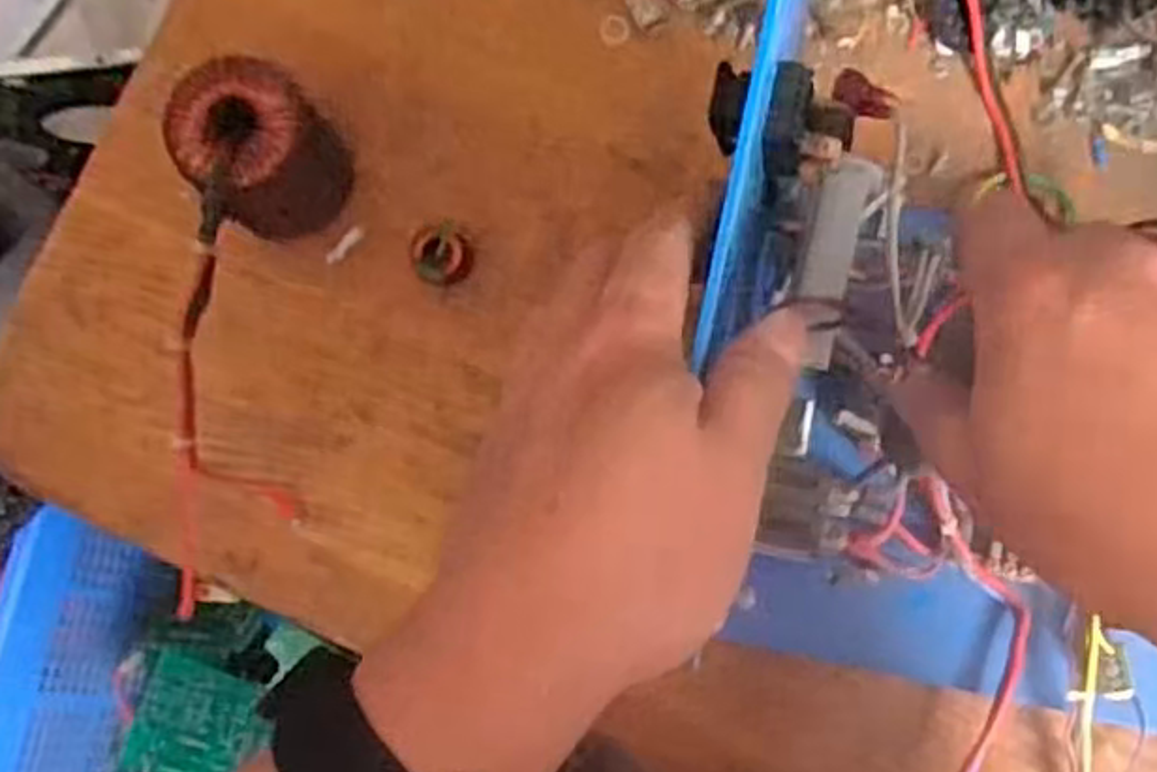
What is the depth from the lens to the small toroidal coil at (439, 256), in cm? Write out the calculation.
Edges: (442, 224), (442, 290)
Physical span across the view: about 3.2 cm
Span in pixels = 290 - 224 = 66 px
Focal length: about 1160 px
Depth = focal length * physical span / span in pixels = 1160 * 3.2 / 66 = 56.2 cm
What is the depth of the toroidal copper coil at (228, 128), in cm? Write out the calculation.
Edges: (267, 63), (199, 193)
Physical span across the view: about 6.3 cm
Span in pixels = sqrt((267 - 199)^2 + (193 - 63)^2) = 147 px
Depth = focal length * physical span / span in pixels = 1160 * 6.3 / 147 = 49.7 cm
